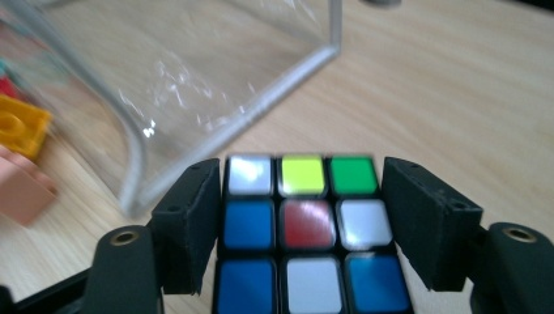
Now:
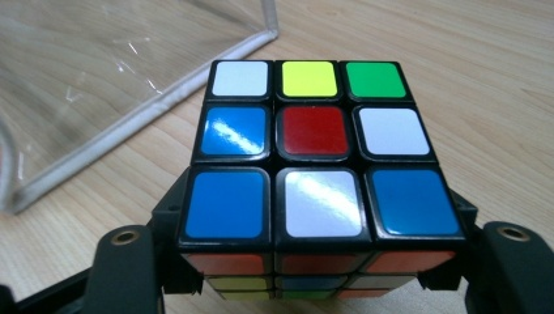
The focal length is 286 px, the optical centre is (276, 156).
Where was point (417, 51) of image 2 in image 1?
[431, 84]
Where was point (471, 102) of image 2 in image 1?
[484, 141]
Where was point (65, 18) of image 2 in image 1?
[83, 38]
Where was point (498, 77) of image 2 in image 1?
[510, 115]
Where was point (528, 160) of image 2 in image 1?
[540, 205]
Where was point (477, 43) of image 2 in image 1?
[490, 77]
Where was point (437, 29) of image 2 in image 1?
[450, 60]
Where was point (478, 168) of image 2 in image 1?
[491, 212]
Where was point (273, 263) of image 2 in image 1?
on the gripper
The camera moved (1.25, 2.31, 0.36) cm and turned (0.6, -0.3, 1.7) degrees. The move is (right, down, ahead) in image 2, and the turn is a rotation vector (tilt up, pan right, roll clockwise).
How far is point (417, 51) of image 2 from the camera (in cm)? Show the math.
Match in image 1: (431, 84)
Lens distortion: small
With the camera's turn undone = (431, 84) rotated by (-0.6, 0.3, -1.7) degrees = (430, 82)
Disparity in y = 82 - 51 = 31 px
Pixels from centre = 82 - 156 = -74 px
Depth = (focal length * move down - pixels from centre * move ahead) / disparity = (286 * 2.31 - (-74) * 0.36) / 31 = (660.66 - (-26.64)) / 31 = 687.3 / 31 = 22.2 cm
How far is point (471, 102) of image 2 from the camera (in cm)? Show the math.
Match in image 1: (484, 141)
Lens distortion: small
With the camera's turn undone = (484, 141) rotated by (-0.6, 0.3, -1.7) degrees = (486, 138)
Disparity in y = 138 - 102 = 36 px
Pixels from centre = 138 - 156 = -18 px
Depth = (focal length * move down - pixels from centre * move ahead) / disparity = (286 * 2.31 - (-18) * 0.36) / 36 = (660.66 - (-6.48)) / 36 = 667.14 / 36 = 18.5 cm
